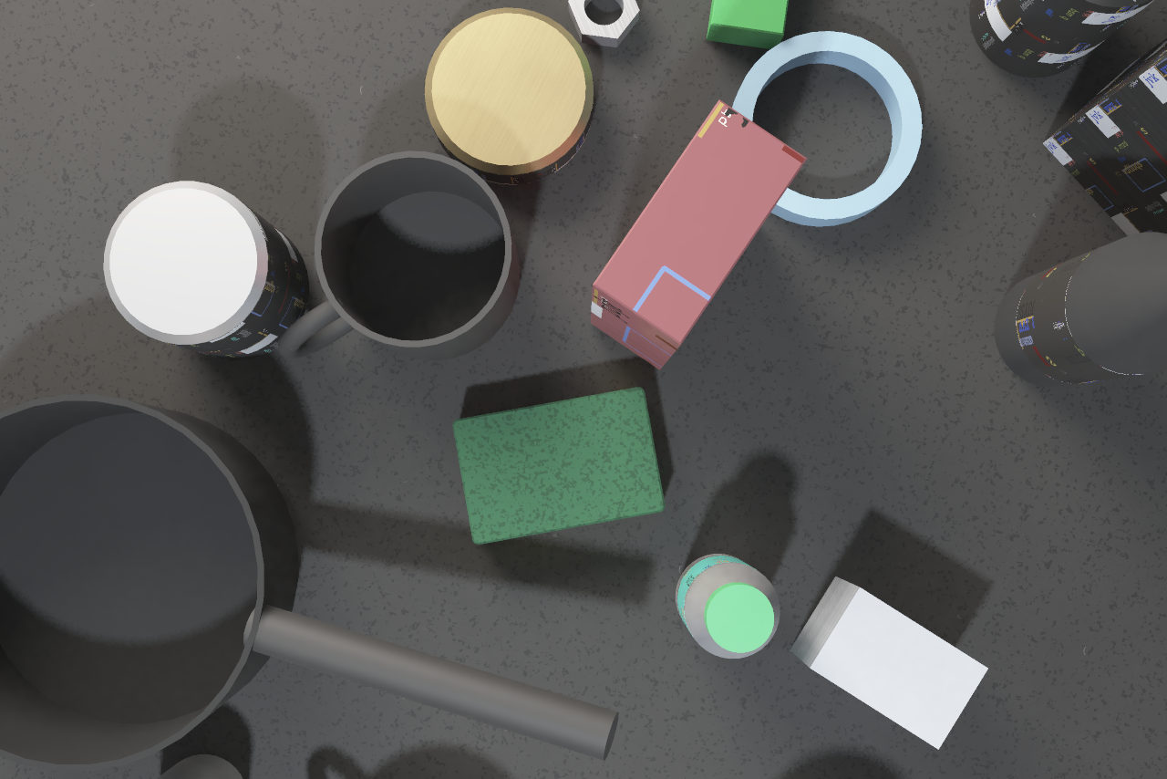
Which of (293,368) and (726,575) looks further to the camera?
(293,368)

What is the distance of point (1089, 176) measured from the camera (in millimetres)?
766

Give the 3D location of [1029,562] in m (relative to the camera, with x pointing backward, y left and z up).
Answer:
(-0.774, -0.230, -0.089)

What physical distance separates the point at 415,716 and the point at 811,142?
14.21 inches

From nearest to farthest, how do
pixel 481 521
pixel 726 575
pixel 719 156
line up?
1. pixel 719 156
2. pixel 726 575
3. pixel 481 521

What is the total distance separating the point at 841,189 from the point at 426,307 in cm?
22.5

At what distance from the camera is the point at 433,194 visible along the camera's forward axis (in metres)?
0.779

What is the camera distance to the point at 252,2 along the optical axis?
0.788 m

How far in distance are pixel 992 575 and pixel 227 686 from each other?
1.265 ft

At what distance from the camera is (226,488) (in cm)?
77.2

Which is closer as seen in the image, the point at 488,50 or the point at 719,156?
the point at 719,156

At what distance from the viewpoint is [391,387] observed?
778 mm

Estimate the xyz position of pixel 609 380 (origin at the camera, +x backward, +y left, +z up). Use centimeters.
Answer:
(-77.8, -1.3, 0.4)

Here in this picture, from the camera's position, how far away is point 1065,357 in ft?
2.261

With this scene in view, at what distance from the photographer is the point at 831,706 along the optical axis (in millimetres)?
770

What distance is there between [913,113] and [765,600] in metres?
0.267

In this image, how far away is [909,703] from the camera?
0.703m
